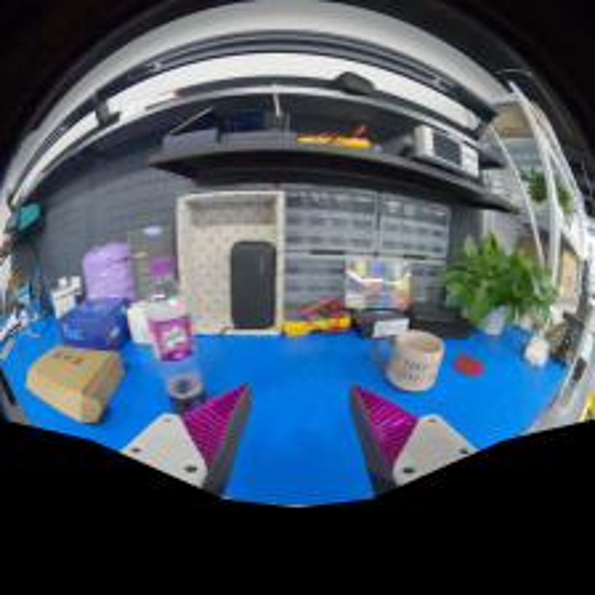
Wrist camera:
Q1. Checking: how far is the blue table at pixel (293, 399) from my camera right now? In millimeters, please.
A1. 357mm

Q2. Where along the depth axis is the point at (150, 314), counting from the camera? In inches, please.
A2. 9.0in

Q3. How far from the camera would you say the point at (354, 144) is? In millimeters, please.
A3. 454mm

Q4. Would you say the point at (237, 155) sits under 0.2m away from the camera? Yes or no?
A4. no

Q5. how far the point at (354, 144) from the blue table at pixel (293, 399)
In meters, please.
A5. 0.558m

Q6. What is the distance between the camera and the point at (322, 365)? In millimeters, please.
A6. 457mm

